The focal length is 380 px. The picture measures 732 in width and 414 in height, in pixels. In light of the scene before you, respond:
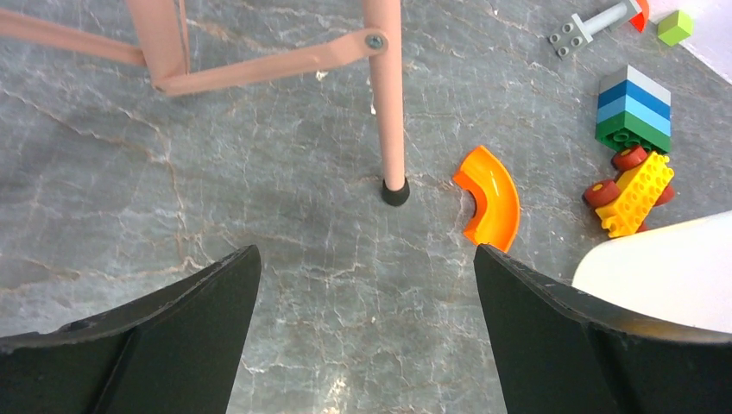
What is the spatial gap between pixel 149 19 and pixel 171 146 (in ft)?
0.280

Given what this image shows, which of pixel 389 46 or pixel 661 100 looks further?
pixel 661 100

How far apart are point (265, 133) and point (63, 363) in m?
0.219

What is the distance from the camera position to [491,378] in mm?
277

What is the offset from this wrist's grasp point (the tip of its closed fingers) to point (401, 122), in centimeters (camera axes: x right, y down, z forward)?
(1.7, -6.1, 3.7)

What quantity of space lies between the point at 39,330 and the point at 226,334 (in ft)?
0.493

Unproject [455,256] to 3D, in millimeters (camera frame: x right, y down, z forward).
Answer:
(64, 37, 289)

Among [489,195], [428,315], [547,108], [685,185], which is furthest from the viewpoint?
[685,185]

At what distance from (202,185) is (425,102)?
0.187 m

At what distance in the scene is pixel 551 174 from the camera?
346 mm

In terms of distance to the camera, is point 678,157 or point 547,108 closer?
point 547,108

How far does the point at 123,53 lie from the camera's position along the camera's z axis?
7.48 inches

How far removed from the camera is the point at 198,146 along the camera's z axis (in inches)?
9.44

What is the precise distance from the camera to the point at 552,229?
1.086 feet

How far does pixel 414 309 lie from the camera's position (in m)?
0.268

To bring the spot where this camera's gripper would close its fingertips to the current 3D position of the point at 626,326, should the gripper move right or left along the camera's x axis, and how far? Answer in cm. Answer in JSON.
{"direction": "right", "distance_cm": 5.2}

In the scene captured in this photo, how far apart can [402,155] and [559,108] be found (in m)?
0.238

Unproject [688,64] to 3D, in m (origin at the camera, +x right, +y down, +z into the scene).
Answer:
(0.407, -0.186, 0.477)

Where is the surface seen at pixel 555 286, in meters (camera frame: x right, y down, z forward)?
(0.050, 0.021, 0.102)

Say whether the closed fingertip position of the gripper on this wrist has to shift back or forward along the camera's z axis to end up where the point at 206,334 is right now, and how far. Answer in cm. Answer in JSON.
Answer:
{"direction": "back", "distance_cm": 4.9}

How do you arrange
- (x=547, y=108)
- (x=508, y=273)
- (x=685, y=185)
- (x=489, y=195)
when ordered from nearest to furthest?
(x=508, y=273) < (x=489, y=195) < (x=547, y=108) < (x=685, y=185)

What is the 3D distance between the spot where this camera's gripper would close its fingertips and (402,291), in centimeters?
12.7

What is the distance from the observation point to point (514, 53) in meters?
0.365

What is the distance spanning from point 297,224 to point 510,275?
0.546 feet

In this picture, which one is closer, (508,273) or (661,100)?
(508,273)

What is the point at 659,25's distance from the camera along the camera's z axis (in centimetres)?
46.8

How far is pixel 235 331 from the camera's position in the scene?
122 mm
